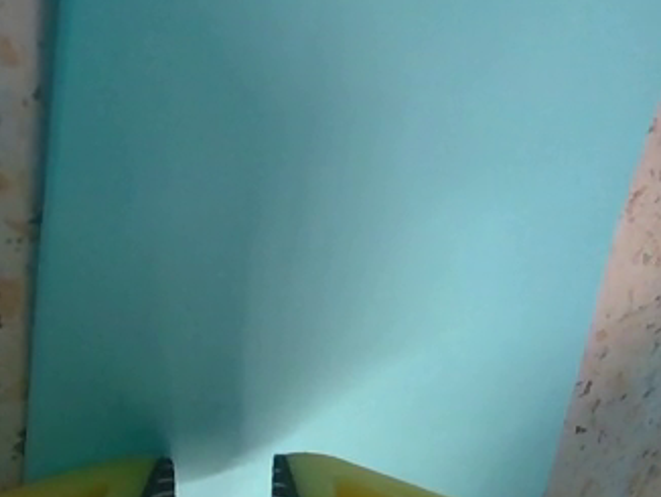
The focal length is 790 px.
depth at the spot at (1, 270): 6.9 centimetres
depth at the spot at (39, 349): 7.5 centimetres
straight-line distance the spot at (513, 197) to the spot at (144, 270): 5.6 centimetres
the spot at (1, 270) to the spot at (13, 199) straight line: 0.7 centimetres
the spot at (264, 57) distance from viewpoint: 7.7 centimetres
depth to the spot at (13, 199): 6.6 centimetres
the spot at (144, 270) distance from lens: 7.9 centimetres
